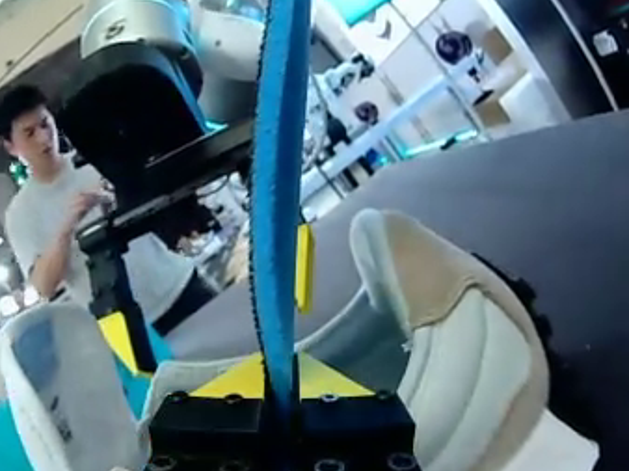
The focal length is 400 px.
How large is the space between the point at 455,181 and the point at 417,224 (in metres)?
0.43

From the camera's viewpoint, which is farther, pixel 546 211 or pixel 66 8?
pixel 66 8

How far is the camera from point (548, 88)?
5.186 feet

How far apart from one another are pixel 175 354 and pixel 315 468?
72.5 cm

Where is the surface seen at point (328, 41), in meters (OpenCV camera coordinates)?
(0.217, -2.532, 4.740)

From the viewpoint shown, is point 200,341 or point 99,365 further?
point 200,341

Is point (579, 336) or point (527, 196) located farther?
point (527, 196)

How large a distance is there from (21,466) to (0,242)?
23.766 ft

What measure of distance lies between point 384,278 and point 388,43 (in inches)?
175.10

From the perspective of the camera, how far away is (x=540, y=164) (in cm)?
35.8

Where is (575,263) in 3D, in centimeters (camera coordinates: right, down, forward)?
(16.3, 2.0, 20.6)

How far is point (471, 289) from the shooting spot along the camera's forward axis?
0.10 meters

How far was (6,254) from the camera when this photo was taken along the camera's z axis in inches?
215.76

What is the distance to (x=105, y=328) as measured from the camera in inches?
7.16

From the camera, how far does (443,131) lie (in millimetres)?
4261

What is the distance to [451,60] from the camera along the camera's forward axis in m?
2.96

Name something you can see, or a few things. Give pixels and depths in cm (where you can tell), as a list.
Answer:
- shoe (473, 384): 9.5 cm
- insole (283, 121)

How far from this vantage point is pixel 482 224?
1.156 ft
